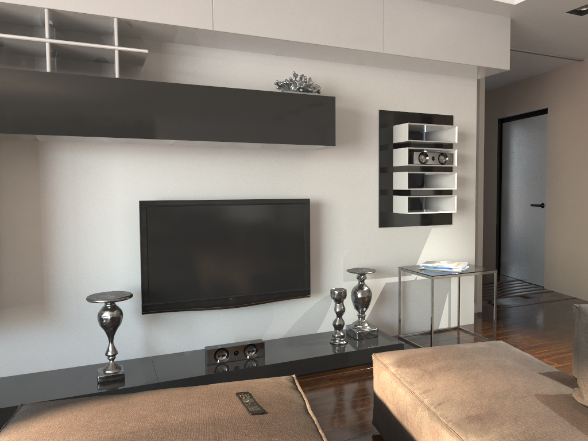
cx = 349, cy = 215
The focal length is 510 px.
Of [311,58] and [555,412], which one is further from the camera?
[311,58]

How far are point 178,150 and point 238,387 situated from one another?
1795mm

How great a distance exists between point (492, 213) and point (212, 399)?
568 centimetres

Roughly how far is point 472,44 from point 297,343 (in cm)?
252

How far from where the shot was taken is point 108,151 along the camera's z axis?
306 cm

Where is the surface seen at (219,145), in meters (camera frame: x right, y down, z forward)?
(-0.84, -0.45, 3.25)

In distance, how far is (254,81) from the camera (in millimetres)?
3435

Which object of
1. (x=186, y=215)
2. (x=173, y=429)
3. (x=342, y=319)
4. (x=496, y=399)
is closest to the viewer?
(x=173, y=429)

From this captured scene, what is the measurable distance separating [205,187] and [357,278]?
1231 millimetres

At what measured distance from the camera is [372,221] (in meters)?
3.90

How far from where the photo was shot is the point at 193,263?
3185mm

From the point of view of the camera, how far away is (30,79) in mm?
2545

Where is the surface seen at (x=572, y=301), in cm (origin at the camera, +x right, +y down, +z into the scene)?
(231, 89, 522)

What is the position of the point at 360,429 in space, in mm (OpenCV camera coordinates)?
(55, 1052, 2487)

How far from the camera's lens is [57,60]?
2902mm

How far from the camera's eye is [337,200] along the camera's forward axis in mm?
3759

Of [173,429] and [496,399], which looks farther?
[496,399]

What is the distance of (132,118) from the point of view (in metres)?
2.76

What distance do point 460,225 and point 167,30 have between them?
2.68 metres

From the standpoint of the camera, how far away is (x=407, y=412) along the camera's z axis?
2.01 meters

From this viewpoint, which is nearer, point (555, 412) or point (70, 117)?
point (555, 412)

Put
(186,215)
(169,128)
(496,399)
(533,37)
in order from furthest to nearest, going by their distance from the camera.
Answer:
1. (533,37)
2. (186,215)
3. (169,128)
4. (496,399)

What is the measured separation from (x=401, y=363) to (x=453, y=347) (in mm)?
347
